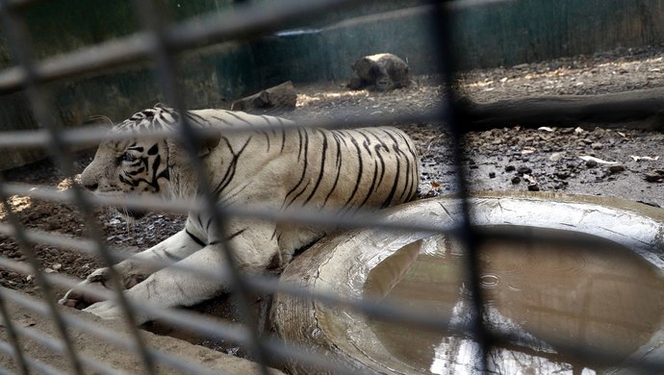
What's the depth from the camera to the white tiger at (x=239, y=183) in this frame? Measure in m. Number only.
2.6

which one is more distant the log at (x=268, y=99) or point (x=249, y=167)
log at (x=268, y=99)

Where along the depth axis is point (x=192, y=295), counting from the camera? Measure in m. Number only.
2.5

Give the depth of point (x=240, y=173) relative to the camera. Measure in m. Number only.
2.6

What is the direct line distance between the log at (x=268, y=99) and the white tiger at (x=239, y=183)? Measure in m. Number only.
2.3

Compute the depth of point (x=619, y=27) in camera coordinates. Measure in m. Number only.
5.8

